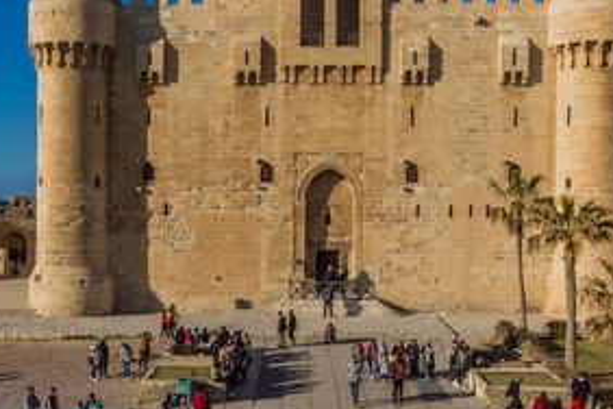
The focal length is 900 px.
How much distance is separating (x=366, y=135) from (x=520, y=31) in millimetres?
7734

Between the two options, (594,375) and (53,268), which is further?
(53,268)

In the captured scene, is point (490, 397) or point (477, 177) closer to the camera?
point (490, 397)

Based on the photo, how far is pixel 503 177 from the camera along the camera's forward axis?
126 feet

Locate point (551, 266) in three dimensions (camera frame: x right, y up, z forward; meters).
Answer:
(10.07, -2.55, 38.39)

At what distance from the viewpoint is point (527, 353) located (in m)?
29.7

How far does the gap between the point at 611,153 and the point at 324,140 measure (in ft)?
37.6

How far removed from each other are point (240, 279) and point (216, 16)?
36.4ft

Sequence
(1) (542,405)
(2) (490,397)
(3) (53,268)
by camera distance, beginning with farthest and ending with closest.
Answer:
1. (3) (53,268)
2. (2) (490,397)
3. (1) (542,405)

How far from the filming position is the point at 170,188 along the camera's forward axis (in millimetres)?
37812

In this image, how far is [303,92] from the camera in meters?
37.8

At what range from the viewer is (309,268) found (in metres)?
38.5

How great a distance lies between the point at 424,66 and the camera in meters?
37.4

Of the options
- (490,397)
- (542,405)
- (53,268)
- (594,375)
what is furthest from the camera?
(53,268)

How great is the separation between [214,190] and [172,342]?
10140mm

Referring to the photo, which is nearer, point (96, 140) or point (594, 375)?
point (594, 375)

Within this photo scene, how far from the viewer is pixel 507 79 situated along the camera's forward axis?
38063mm

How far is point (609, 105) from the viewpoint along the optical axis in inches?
1465

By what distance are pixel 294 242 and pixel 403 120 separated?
6810 millimetres

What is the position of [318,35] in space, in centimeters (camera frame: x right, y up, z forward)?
(48, 712, 3815)

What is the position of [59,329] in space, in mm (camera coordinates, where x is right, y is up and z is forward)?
(-9211, -4664, 33186)

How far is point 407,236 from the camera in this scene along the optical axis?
1509 inches

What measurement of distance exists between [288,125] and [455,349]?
1401cm
